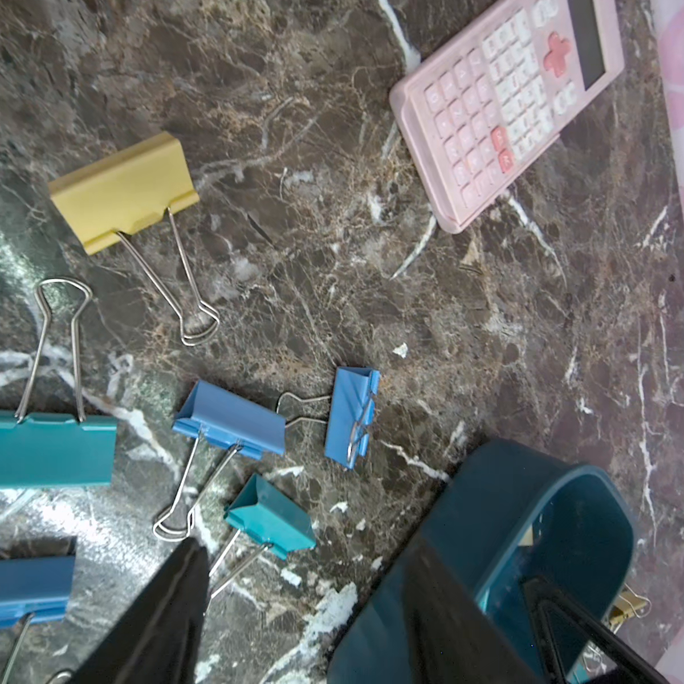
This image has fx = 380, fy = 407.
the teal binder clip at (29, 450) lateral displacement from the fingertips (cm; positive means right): -11
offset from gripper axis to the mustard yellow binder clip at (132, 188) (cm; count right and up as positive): [-7, 7]
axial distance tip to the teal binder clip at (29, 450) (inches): 2
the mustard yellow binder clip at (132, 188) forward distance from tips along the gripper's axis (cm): 10
